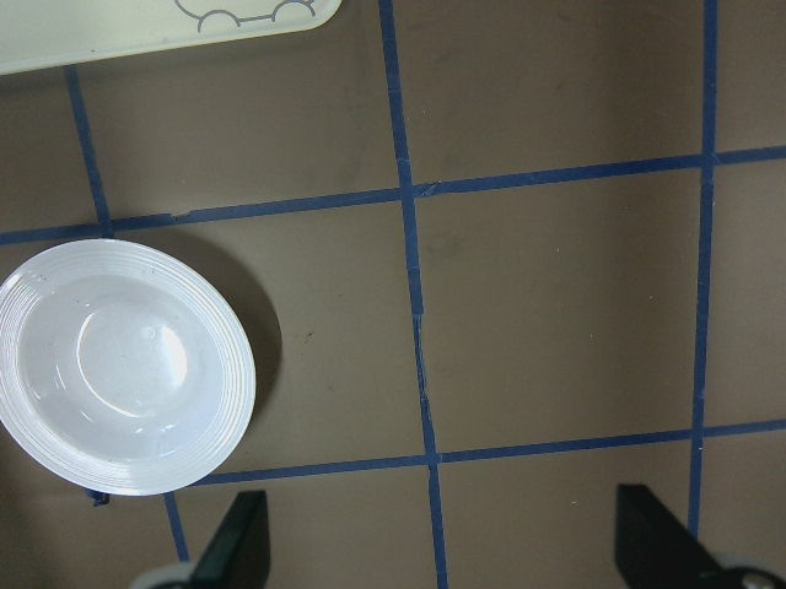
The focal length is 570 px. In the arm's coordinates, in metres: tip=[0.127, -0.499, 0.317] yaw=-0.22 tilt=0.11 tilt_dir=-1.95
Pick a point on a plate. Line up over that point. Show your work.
Plate: pixel (122, 366)
Where the gripper would land: (417, 288)
Error right in the image ≈ -0.253 m
Error up in the image ≈ -0.065 m
Image right, in the arm's axes = (cos(yaw), sin(yaw)) = (cos(-0.22), sin(-0.22)) = (0.976, -0.218)
Image up, in the arm's axes = (-sin(yaw), cos(yaw)) = (0.218, 0.976)
Move = error right × image right + error up × image up = -0.253 × (0.976, -0.218) + (-0.065) × (0.218, 0.976) = (-0.261, -0.008) m
Target = tip + move = (0.127, -0.499) + (-0.261, -0.008) = (-0.134, -0.507) m
Distance to move = √((-0.261)² + (-0.008)²) = 0.261 m
Lined up before the move (within 0.02 m)? 0.261 ≥ 0.02, so no
